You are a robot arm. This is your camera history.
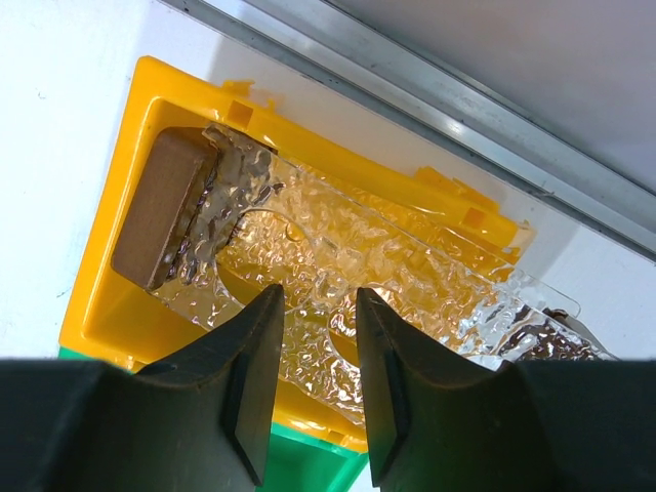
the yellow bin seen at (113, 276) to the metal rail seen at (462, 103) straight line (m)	0.217
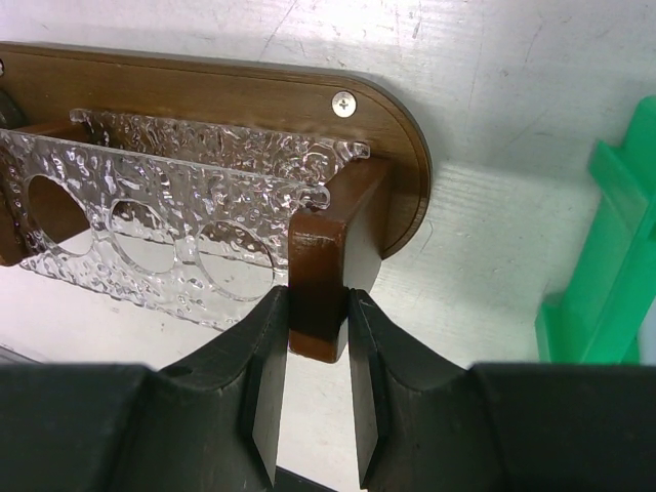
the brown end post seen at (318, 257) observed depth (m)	0.125
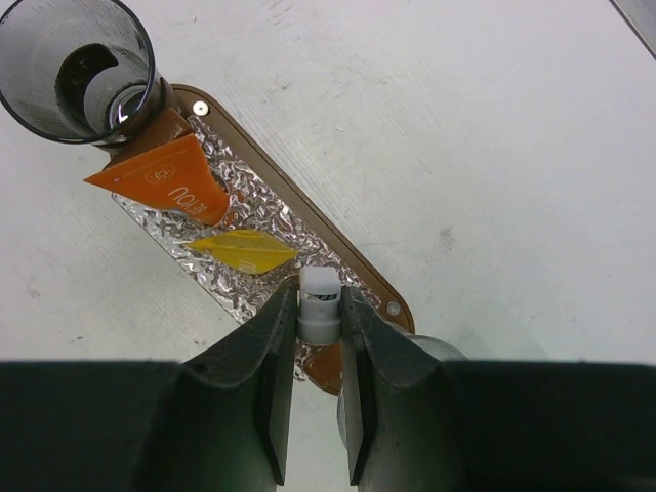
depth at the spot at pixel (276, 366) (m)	0.099
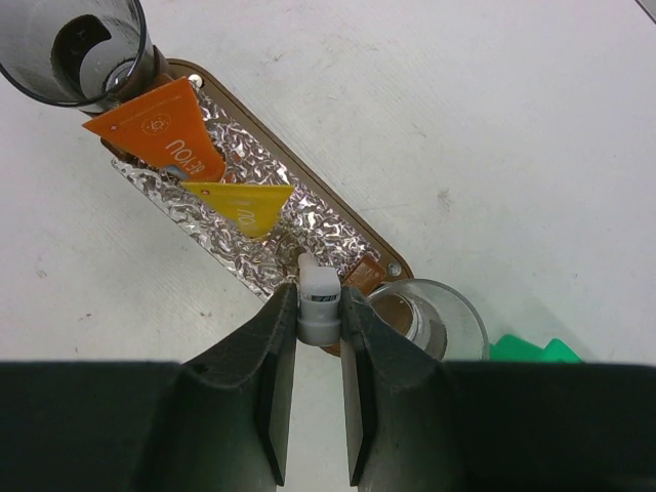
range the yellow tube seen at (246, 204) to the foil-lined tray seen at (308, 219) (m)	0.076
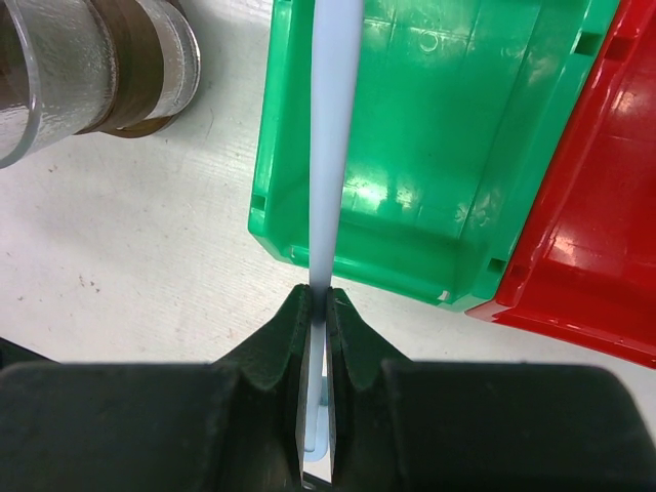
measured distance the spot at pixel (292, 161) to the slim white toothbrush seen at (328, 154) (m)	0.075
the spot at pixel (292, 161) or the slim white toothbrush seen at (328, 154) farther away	spot at pixel (292, 161)
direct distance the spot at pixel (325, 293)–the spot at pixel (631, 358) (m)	0.188
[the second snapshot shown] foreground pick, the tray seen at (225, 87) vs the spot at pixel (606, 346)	spot at pixel (606, 346)
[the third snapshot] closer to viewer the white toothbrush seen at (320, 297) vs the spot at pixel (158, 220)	white toothbrush seen at (320, 297)
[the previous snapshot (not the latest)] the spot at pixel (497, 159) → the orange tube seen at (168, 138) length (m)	0.289
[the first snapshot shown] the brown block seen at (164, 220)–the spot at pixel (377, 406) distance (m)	0.097
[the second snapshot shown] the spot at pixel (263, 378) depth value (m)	0.081
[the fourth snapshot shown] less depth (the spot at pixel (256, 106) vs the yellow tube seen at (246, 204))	yellow tube seen at (246, 204)
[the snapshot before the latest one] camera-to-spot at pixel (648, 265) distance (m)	0.373
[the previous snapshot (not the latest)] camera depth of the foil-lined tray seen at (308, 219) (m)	0.263
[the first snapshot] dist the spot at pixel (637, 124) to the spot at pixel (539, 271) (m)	0.105
